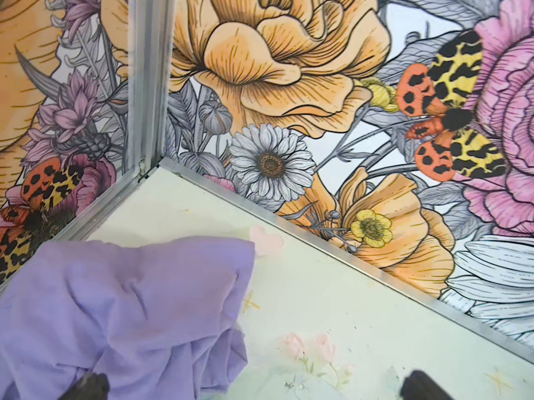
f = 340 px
### Where does the lavender cloth located at column 126, row 314 sit laterally compared with the fingertips? (in centimeters) Return JSON. Positive means right.
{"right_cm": -8.9}

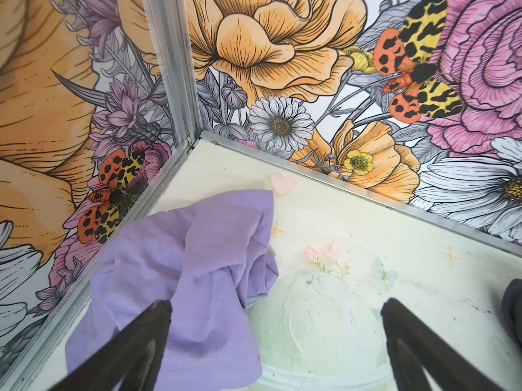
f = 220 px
### Where does the lavender cloth located at column 192, row 255 sit laterally compared with the fingertips? (in centimeters) Return JSON. Count right as positive.
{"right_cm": -8.3}

